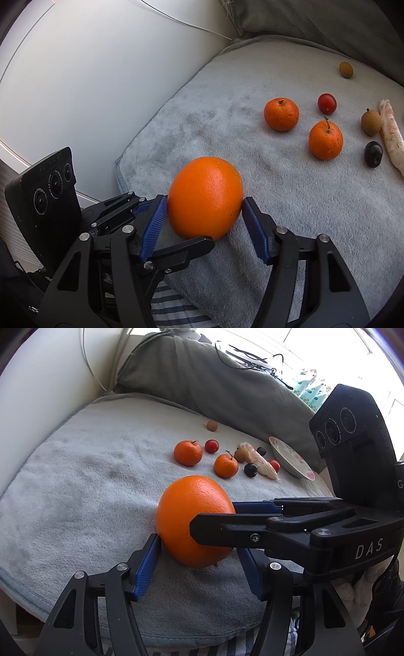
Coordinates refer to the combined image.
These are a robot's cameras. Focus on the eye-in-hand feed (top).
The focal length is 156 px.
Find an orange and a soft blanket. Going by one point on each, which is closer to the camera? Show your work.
Orange: pixel (205, 197), depth: about 10.6 cm
Soft blanket: pixel (251, 75), depth: about 22.5 cm
Depths: 10.6 < 22.5
Closer to the camera: orange
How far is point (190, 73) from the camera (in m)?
0.332
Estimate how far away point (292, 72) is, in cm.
18.7
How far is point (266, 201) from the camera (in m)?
0.128
